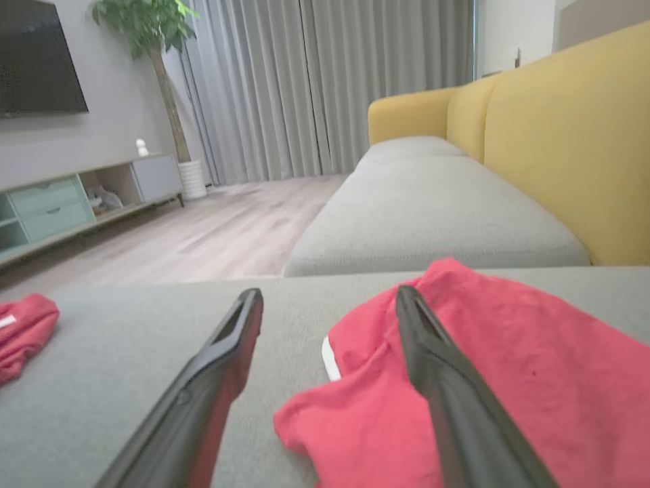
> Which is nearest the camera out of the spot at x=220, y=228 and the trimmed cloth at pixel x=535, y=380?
the trimmed cloth at pixel x=535, y=380
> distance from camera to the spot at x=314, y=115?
~3.58 metres
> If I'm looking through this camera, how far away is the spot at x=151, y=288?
~0.50 metres
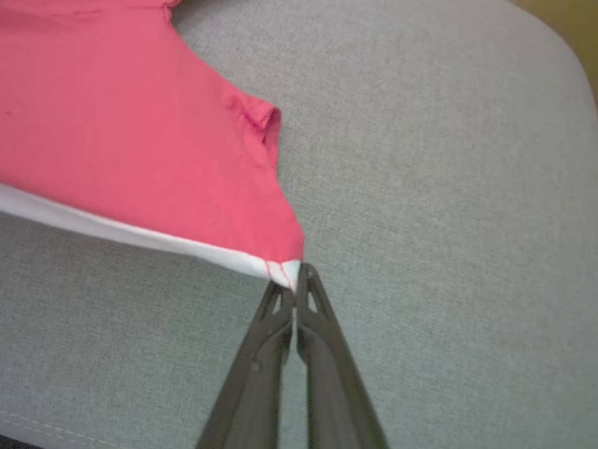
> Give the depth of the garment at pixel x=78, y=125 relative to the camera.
~0.16 metres
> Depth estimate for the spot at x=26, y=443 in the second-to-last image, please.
~0.24 metres
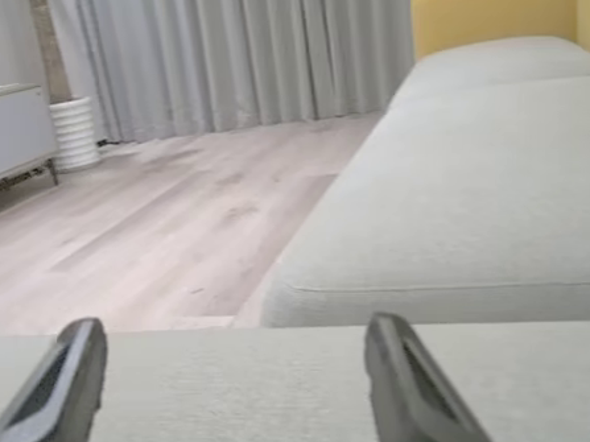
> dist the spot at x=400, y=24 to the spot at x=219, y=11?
~0.99 metres
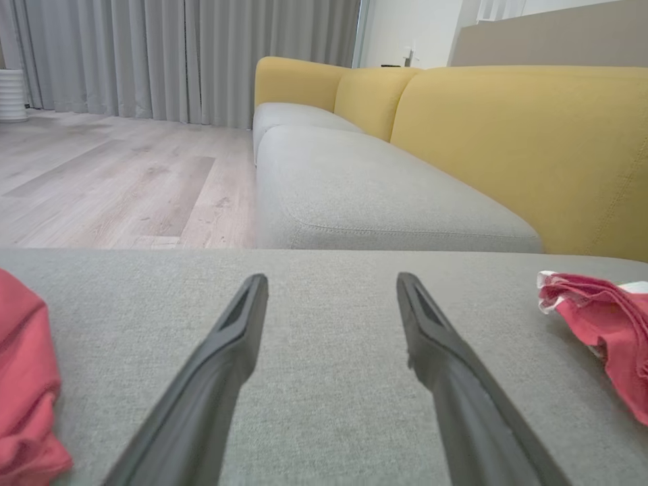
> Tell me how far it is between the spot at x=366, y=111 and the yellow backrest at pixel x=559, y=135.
~1.30 metres
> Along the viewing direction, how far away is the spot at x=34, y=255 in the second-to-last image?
~2.04 metres
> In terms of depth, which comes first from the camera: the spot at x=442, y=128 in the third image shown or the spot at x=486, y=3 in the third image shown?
the spot at x=442, y=128 in the third image shown
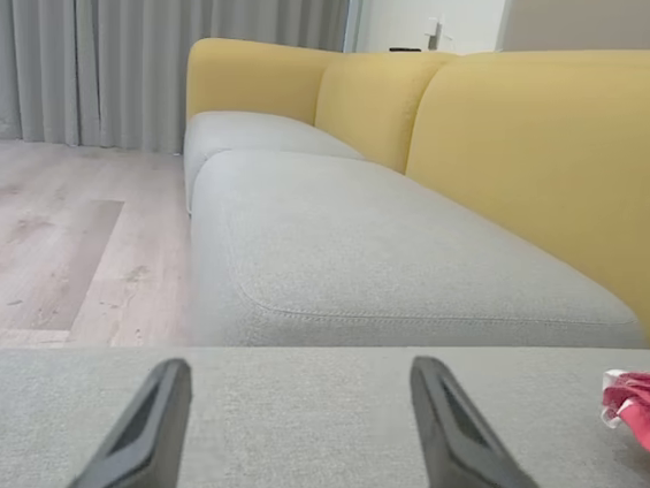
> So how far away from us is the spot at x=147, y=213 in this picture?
~2.14 metres
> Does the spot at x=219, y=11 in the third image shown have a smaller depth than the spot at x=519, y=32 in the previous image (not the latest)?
no
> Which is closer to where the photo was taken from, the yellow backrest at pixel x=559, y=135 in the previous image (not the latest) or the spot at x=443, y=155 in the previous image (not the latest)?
the yellow backrest at pixel x=559, y=135 in the previous image (not the latest)
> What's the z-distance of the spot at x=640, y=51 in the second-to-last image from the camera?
~0.82 metres
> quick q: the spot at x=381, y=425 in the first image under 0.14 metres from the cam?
no
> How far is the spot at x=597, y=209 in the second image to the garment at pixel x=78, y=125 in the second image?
~0.40 metres
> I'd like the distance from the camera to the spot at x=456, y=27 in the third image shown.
~2.73 metres
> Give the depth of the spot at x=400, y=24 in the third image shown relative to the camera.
~3.56 metres
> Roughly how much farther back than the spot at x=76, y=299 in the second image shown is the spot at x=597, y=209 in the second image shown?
~0.11 metres
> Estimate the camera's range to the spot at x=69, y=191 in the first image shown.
~2.03 metres
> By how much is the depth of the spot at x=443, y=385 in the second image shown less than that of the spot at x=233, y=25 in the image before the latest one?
2.81 metres
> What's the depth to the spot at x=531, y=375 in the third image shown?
~0.37 metres
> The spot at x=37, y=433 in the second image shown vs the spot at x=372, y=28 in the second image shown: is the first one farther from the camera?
no
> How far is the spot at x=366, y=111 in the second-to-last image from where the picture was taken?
~1.87 metres
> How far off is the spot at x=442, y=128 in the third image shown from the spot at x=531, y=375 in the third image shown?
~0.79 metres
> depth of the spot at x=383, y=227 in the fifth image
~0.86 metres
